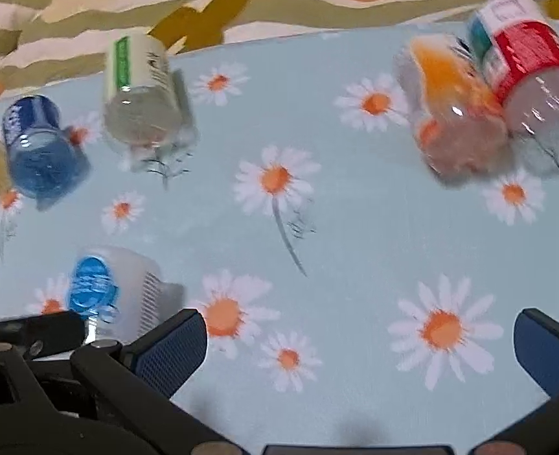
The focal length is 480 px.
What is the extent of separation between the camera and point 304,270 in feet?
0.994

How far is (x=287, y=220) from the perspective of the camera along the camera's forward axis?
0.324 metres

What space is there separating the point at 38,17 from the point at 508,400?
1197mm

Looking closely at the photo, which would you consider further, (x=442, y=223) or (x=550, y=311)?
(x=442, y=223)

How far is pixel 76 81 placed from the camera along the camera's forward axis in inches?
19.66

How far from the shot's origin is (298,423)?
258 millimetres

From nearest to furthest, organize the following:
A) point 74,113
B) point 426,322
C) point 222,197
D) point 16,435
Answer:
point 16,435, point 426,322, point 222,197, point 74,113

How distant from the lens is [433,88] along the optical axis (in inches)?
10.80

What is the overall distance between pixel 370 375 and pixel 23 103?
38.3 cm

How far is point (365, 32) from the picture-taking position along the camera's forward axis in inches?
15.67

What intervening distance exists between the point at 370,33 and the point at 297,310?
254mm

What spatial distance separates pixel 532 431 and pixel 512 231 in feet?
0.788

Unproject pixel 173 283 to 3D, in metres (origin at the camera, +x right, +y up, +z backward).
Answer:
(-0.073, -0.038, -0.326)

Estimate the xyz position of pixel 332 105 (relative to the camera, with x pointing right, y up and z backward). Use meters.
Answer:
(0.040, 0.094, -0.363)

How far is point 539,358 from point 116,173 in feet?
1.193

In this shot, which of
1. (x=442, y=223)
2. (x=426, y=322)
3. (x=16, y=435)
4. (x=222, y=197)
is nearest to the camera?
(x=16, y=435)

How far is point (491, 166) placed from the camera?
11.62 inches

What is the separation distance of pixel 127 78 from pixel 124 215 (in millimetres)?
108

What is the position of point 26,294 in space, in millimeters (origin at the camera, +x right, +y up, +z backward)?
(-216, -57, -367)

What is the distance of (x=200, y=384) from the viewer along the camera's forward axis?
286 millimetres

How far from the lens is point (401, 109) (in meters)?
0.342

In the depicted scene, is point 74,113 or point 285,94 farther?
point 74,113
